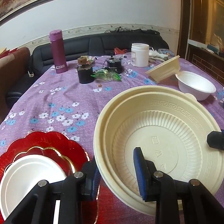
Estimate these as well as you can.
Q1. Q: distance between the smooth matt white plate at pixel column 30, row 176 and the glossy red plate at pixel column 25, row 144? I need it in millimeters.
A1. about 64 millimeters

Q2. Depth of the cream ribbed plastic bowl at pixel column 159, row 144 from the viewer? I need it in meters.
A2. about 0.143 meters

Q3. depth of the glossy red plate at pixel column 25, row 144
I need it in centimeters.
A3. about 18.1 centimeters

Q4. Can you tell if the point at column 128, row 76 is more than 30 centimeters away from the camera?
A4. yes

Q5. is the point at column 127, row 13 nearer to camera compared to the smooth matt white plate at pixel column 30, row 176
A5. no

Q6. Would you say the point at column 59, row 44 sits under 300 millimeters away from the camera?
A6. no

